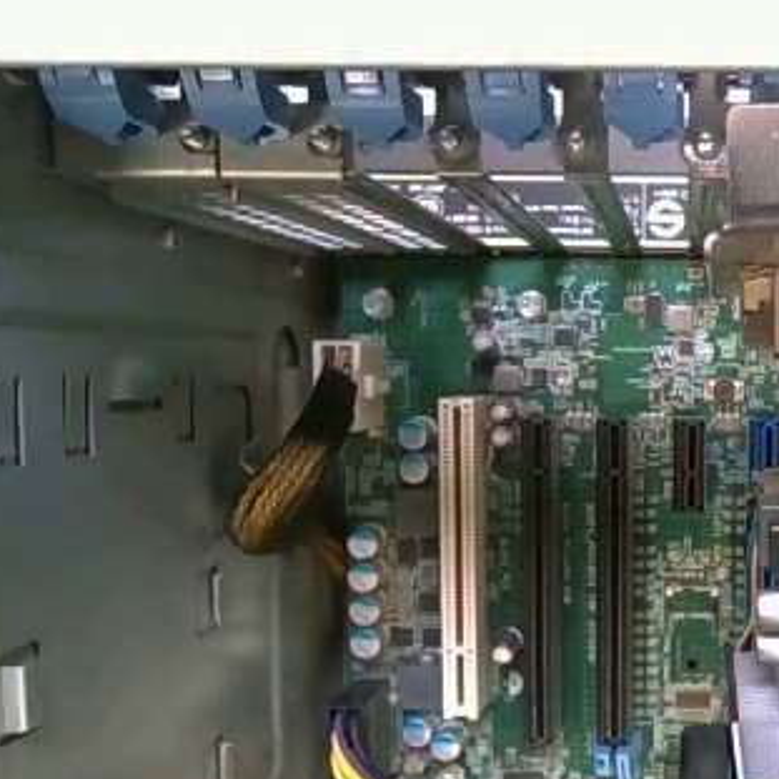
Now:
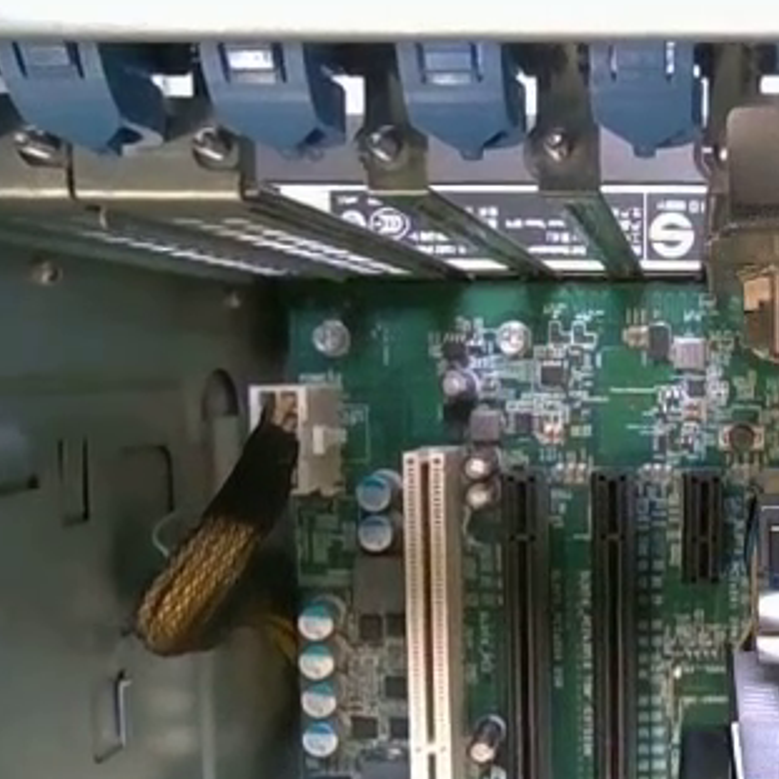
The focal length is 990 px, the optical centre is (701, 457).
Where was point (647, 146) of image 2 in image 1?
[643, 141]
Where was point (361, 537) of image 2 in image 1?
[402, 471]
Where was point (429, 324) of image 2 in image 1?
[460, 293]
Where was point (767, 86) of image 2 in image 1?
[733, 96]
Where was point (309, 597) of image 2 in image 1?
[355, 524]
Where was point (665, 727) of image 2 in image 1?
[657, 638]
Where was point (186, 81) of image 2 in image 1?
[304, 91]
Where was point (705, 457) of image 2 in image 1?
[693, 406]
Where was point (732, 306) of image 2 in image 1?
[717, 279]
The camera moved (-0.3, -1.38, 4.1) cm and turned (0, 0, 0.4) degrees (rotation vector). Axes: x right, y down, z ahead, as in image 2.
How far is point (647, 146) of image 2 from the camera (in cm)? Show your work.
Same point in image 1: (643, 141)
Lens distortion: small
With the camera's turn undone = (643, 141) rotated by (0, 0, -0.4) degrees = (641, 141)
Shift in x = 641 - 647 = -6 px, too small to triangulate
Estimated depth ≈ 11.1 cm
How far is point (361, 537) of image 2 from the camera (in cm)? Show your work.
Same point in image 1: (402, 471)
Lens distortion: small
With the camera's turn undone = (402, 471) rotated by (0, 0, -0.4) degrees = (402, 473)
Shift in y = 473 - 537 = -64 px
Pixels from centre = 473 - 457 = 16 px
Depth = (focal length × move down - pixels from centre × move ahead) / shift = (990 × (-1.38) - 16 × 4.1) / (-64) = (-1366.2 - 65.6) / (-64) = -1431.8 / (-64) = 22.4 cm
